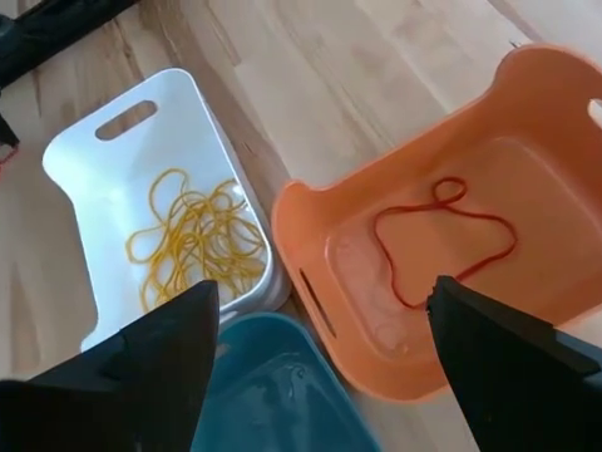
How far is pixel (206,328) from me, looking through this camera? Approximately 9.3 centimeters.
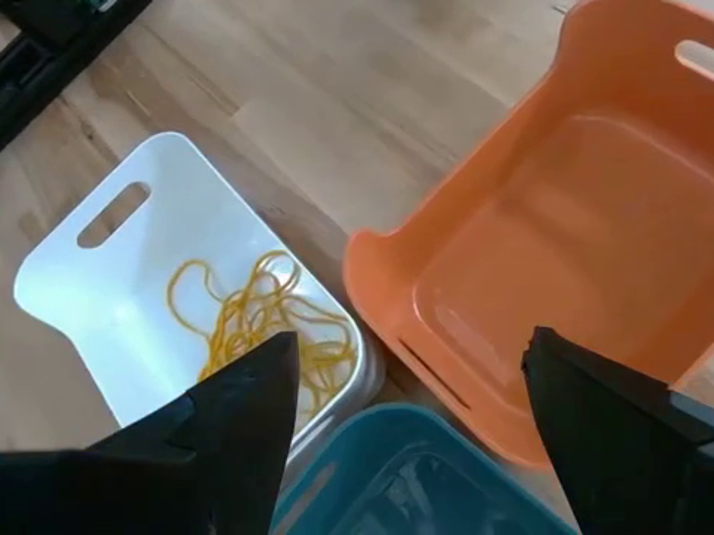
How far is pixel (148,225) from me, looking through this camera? Approximately 32.7 centimeters.
